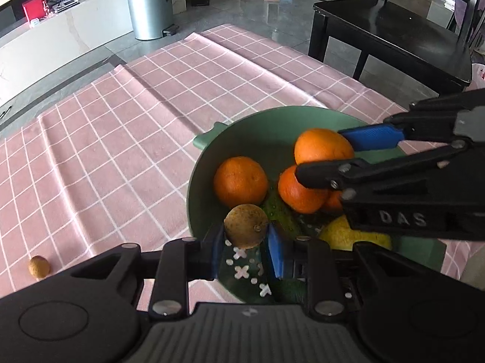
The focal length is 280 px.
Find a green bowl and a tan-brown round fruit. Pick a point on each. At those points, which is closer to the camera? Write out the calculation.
Green bowl: pixel (265, 137), depth ≈ 27.0 cm
Tan-brown round fruit: pixel (246, 222), depth ≈ 14.5 cm
Compare the depths: 14.5 < 27.0
Answer: tan-brown round fruit
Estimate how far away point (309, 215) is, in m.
0.233
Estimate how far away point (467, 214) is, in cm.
7.4
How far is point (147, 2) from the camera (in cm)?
121.6
